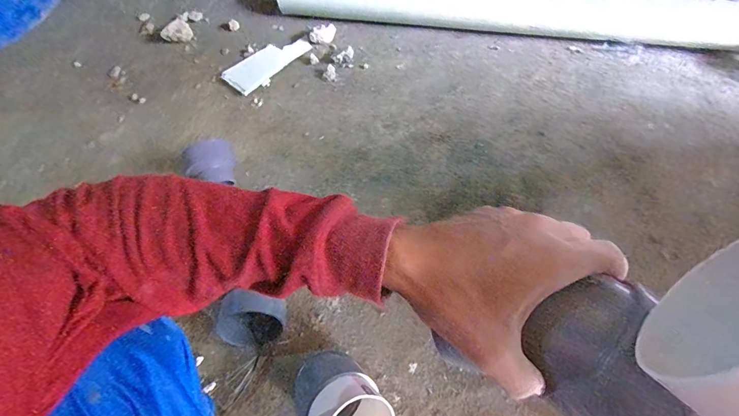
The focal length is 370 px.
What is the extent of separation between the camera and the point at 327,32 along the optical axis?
0.970 m

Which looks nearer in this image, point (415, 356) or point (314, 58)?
point (415, 356)

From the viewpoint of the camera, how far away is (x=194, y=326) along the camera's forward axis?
0.597 metres

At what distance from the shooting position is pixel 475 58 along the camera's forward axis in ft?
3.049

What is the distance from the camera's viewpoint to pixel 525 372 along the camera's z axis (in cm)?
20.4

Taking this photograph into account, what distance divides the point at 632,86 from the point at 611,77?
48 millimetres

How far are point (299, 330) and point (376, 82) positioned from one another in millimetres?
621

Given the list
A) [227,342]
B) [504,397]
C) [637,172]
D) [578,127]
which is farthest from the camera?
[578,127]

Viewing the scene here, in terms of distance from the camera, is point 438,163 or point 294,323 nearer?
point 294,323

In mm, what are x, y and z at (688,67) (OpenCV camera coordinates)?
(729, -321, 843)

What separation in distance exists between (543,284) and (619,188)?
62.8cm

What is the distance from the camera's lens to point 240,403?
0.552 m

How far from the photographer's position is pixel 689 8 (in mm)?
925

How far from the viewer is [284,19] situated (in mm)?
1016

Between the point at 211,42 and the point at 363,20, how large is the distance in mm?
419

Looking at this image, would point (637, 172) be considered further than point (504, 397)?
Yes

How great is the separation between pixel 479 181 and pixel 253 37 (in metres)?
0.710

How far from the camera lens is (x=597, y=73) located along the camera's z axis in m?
0.853

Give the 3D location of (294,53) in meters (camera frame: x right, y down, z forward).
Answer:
(-0.191, -0.395, 0.941)

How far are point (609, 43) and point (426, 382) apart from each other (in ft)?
2.967

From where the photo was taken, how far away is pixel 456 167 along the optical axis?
0.748 meters

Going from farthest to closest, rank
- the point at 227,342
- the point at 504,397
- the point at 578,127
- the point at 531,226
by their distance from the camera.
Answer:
the point at 578,127, the point at 227,342, the point at 504,397, the point at 531,226

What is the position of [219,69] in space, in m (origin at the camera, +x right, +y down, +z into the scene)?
(-0.384, -0.356, 0.947)
